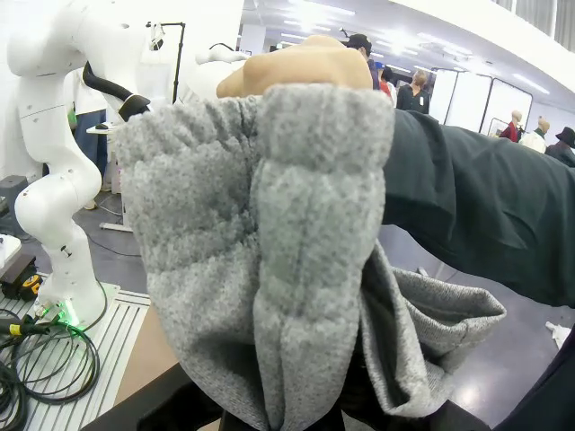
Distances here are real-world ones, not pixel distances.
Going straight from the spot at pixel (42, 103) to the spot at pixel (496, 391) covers 239.6 cm.
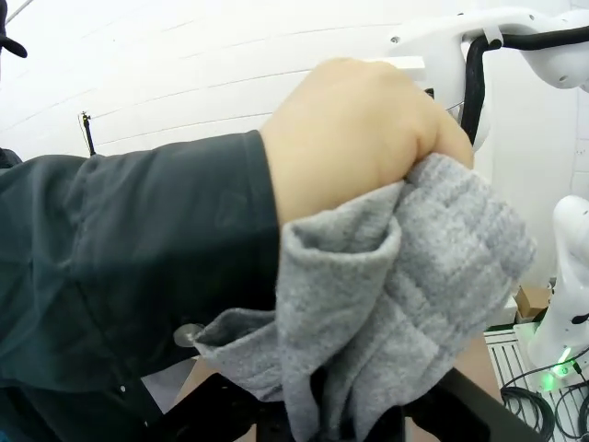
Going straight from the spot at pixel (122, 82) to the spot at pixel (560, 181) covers 252.6 cm.
